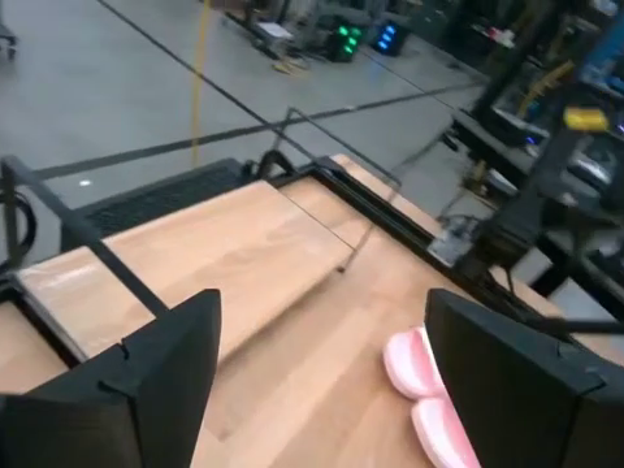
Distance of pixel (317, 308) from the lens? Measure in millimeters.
591 mm

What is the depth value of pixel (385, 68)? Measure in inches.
219.7 in

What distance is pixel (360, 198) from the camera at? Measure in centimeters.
86.0 cm

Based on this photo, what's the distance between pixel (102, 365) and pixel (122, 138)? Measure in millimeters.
2382 mm

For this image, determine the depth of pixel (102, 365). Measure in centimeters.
6.3 cm

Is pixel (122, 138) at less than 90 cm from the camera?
Nope

